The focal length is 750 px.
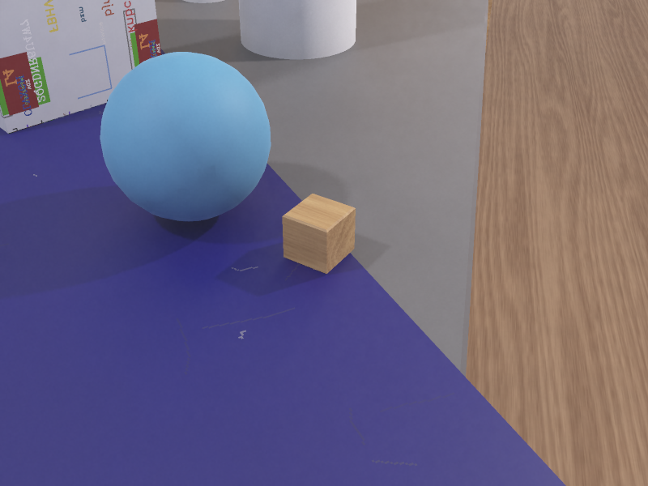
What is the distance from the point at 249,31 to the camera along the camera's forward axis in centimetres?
47.4

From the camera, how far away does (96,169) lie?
1.144 feet

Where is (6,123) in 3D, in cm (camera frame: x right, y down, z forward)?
(-15.8, -5.9, 37.5)

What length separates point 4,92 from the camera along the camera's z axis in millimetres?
368

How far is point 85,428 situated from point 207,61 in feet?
0.46

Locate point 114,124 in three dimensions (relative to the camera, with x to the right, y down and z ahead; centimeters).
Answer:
(-7.7, -4.4, 27.7)

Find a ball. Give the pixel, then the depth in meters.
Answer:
[185,136], 0.269 meters

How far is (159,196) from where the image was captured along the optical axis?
280 mm

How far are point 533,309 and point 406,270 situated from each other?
113.8 centimetres

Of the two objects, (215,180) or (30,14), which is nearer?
(215,180)

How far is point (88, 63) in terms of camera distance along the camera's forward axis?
0.39 m

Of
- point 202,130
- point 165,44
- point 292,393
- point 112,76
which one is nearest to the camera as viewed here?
point 292,393

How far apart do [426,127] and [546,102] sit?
1.86 meters

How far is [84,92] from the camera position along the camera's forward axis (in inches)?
15.65

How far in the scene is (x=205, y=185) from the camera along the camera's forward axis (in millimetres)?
278

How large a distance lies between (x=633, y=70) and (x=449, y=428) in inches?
93.06

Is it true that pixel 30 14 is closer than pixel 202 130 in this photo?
No

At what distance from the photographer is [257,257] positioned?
291mm
